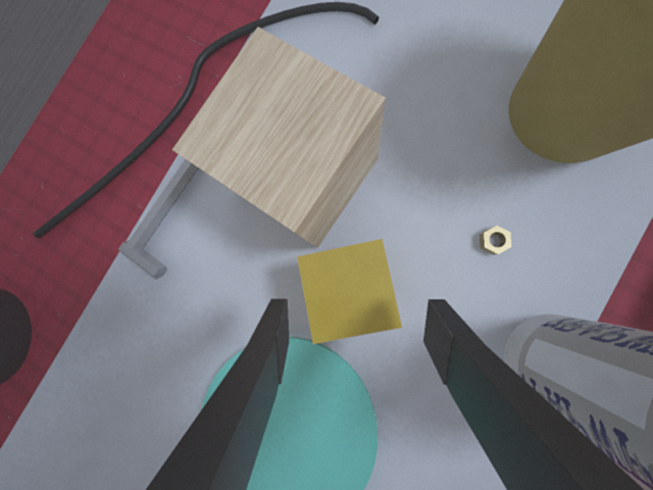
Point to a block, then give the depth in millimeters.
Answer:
(349, 292), 131 millimeters

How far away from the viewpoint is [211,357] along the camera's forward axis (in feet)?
0.568

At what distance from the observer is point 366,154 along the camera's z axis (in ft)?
0.468

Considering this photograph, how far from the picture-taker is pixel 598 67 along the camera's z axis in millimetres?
103

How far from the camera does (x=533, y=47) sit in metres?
0.171

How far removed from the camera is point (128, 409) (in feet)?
0.576

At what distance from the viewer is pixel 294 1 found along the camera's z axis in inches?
7.55

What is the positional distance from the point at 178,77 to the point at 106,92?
0.051 m

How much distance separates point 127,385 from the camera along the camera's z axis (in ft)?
0.581

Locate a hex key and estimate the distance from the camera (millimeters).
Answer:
(155,221), 179 millimeters

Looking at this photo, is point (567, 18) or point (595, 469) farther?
point (567, 18)

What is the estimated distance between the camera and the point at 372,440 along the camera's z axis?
0.508ft

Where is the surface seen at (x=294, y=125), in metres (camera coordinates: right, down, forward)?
(-0.012, -0.046, 0.117)

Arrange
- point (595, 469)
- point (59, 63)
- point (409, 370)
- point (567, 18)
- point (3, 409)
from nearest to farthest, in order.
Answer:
point (595, 469), point (567, 18), point (409, 370), point (3, 409), point (59, 63)

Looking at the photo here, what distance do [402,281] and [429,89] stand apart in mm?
111

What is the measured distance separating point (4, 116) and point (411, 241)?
55.7 centimetres

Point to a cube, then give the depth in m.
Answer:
[287, 135], 0.117 m

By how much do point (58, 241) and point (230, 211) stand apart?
11.6 cm

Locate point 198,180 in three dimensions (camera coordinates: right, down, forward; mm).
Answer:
(-78, -40, 186)

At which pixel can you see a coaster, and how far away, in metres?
(314, 425), 0.159 metres

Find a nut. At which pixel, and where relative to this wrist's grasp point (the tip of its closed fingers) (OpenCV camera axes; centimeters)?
(501, 235), offset (8.1, -3.1, 5.4)

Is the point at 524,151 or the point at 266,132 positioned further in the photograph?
the point at 524,151
